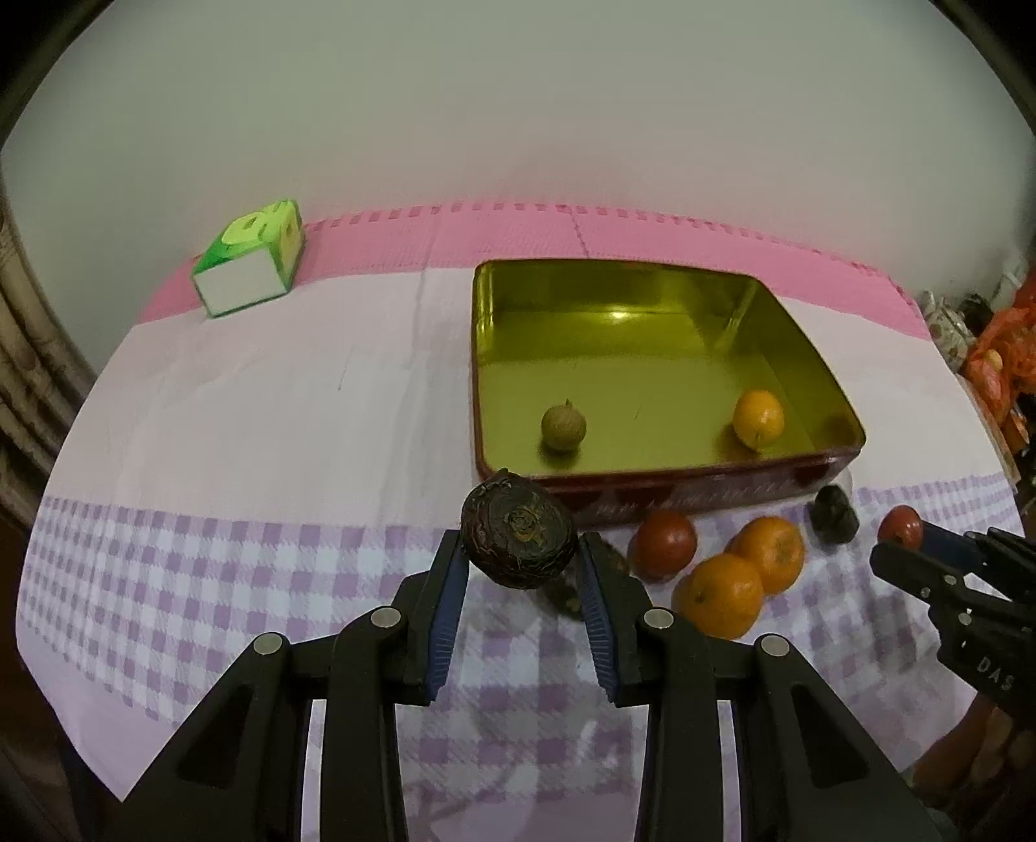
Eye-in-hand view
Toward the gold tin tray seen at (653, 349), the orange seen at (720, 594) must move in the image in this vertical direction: up.
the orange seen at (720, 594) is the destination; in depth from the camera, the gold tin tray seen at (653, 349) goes closer
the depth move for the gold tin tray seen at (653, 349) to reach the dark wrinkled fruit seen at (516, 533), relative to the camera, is closer
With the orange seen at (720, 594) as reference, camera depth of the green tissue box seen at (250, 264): farther.
